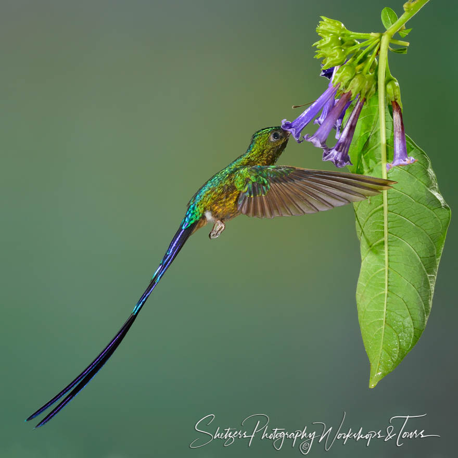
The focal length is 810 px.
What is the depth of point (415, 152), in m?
0.37
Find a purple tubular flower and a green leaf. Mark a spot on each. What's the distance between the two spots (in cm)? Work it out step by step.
Purple tubular flower: pixel (345, 139), depth ≈ 36.9 cm
Green leaf: pixel (401, 251), depth ≈ 37.3 cm
Gap in the image plane ≈ 5.7 cm
Depth gap = 37.3 - 36.9 = 0.4 cm
Total distance = √(gap in the image plane² + depth gap²) = √(5.7² + 0.4²) = 5.7 cm
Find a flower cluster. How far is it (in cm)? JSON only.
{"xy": [347, 94], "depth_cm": 36.6}
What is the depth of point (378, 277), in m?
0.37
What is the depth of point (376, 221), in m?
0.38
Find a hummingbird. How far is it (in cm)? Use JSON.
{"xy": [231, 202], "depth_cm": 40.1}
